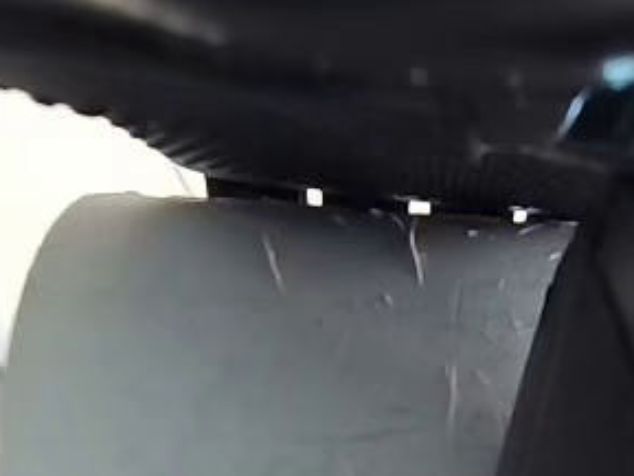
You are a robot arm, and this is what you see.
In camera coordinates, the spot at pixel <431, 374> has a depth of 70 mm.
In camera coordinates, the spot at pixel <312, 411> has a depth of 70 mm.
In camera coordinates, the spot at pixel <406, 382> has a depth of 70 mm.
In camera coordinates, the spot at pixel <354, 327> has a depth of 73 mm.
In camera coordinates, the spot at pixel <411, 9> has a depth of 49 mm.
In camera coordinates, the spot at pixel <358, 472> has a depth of 67 mm.
